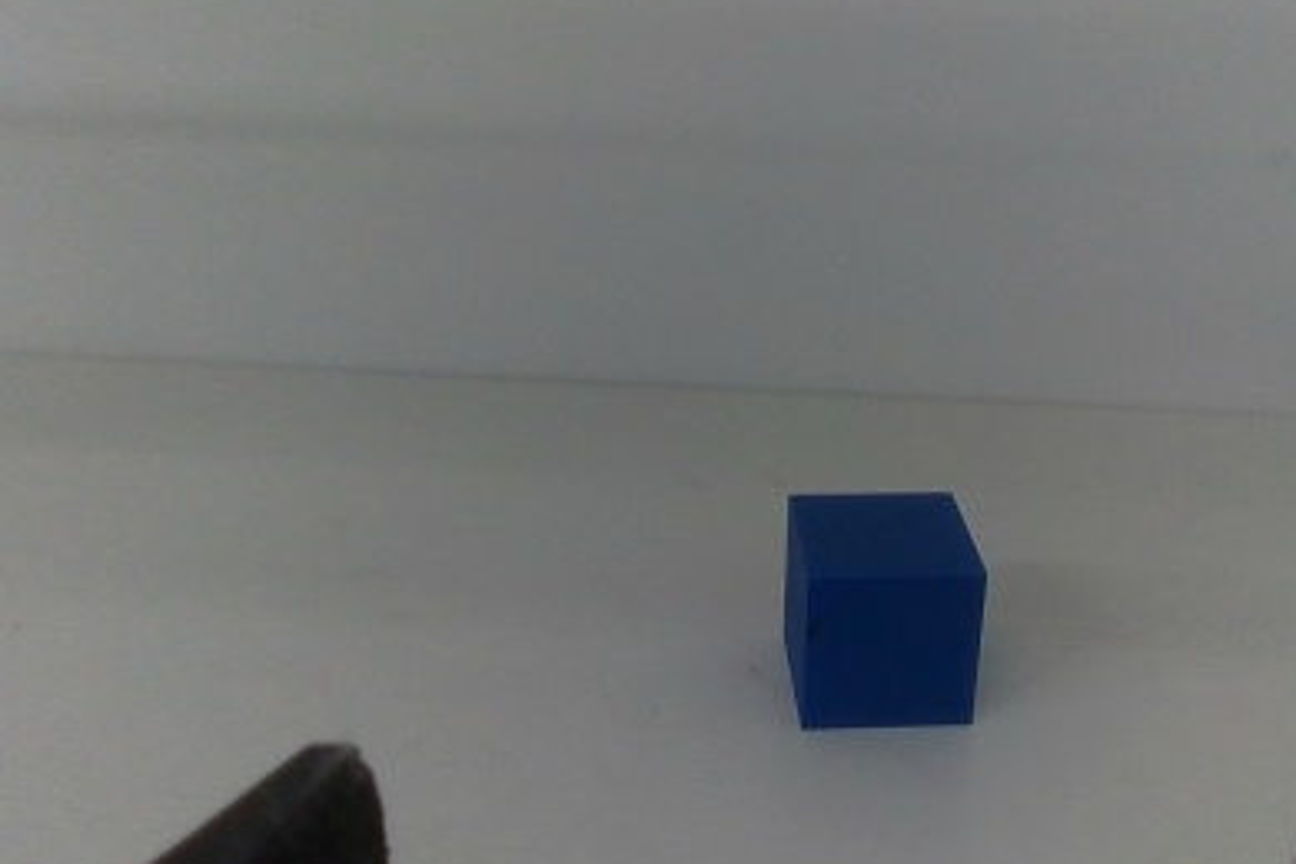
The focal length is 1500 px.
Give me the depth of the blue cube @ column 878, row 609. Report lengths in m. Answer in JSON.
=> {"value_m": 0.415}
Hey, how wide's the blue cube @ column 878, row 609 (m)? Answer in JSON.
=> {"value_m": 0.055}
